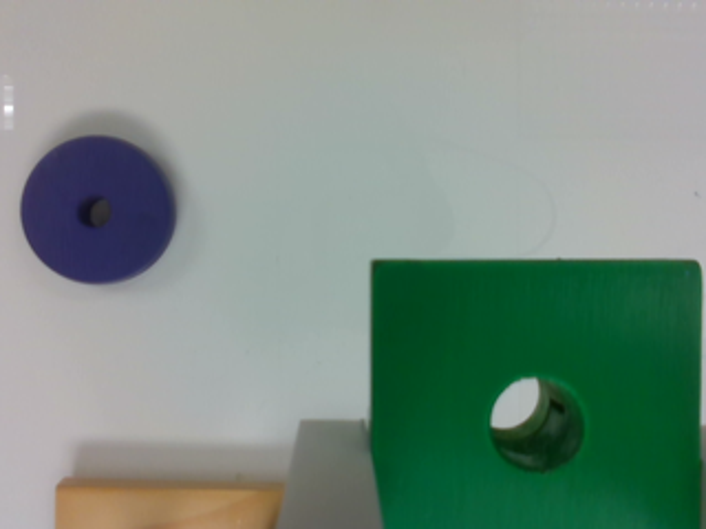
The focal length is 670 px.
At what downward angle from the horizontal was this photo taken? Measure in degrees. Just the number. 89
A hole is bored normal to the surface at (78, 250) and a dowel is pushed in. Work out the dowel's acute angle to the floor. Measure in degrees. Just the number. 88
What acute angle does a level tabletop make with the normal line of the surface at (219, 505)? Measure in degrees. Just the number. 89
